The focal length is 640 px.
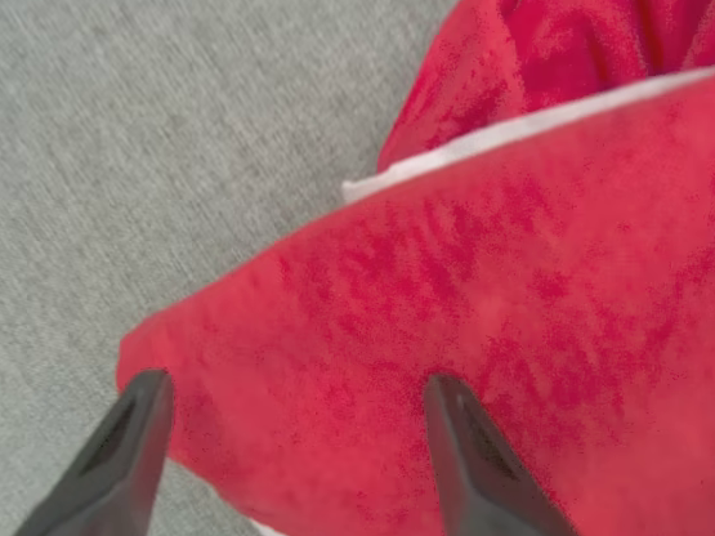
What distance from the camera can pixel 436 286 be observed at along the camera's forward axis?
0.418 ft

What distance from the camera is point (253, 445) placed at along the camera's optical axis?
0.136m

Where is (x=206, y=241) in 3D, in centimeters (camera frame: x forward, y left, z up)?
(14.6, 3.5, 0.6)

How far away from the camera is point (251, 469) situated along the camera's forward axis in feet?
0.446

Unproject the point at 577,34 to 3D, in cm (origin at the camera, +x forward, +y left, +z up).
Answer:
(13.2, -4.1, 4.4)

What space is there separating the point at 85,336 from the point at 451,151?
9.5cm

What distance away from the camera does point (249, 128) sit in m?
0.145

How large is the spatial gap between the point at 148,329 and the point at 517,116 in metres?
0.088

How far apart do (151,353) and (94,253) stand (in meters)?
0.031

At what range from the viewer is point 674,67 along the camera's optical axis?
5.19 inches

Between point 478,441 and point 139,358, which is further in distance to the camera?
point 139,358

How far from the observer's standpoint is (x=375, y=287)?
0.426 feet

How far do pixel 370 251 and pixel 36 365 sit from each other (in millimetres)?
89

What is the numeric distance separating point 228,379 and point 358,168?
5.4 centimetres

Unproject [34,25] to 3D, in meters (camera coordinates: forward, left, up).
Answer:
(0.148, 0.077, 0.058)

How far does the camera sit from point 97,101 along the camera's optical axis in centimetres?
14.8

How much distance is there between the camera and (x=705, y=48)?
12.8 centimetres

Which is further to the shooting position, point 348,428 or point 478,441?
point 348,428

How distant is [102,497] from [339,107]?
97mm

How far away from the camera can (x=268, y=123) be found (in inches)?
5.71

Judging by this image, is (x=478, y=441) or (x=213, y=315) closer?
(x=478, y=441)
